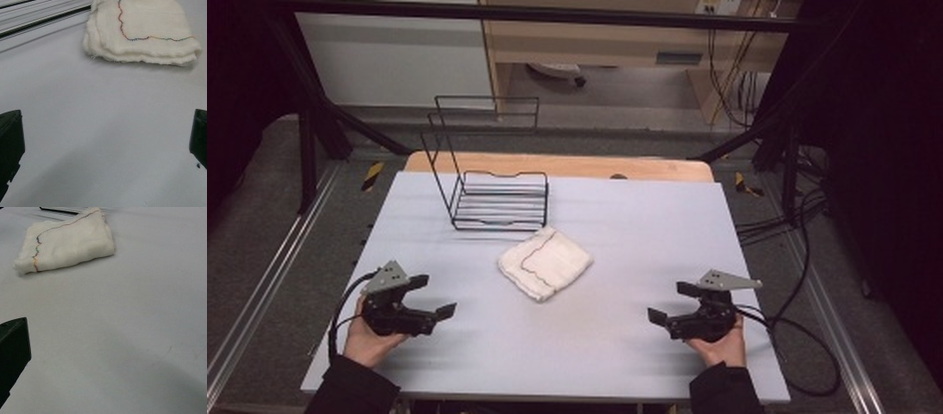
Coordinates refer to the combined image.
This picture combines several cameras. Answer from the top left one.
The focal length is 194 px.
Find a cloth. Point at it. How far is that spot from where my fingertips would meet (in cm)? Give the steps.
Where the fingertips would meet: at (102, 120), depth ≈ 11.4 cm
Cloth: at (141, 31), depth ≈ 23.5 cm
Ahead = object depth - fingertip depth = 23.5 - 11.4 = 12.1 cm
Right of the fingertips ≈ 5.8 cm
Down from the fingertips ≈ -9.9 cm
Straight-line distance = sqrt(ahead^2 + right^2 + down^2) = sqrt(12.1^2 + 5.8^2 + (-9.9)^2) = 16.7 cm
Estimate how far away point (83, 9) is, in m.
0.286
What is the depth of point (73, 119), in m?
0.168
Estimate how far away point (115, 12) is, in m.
0.254
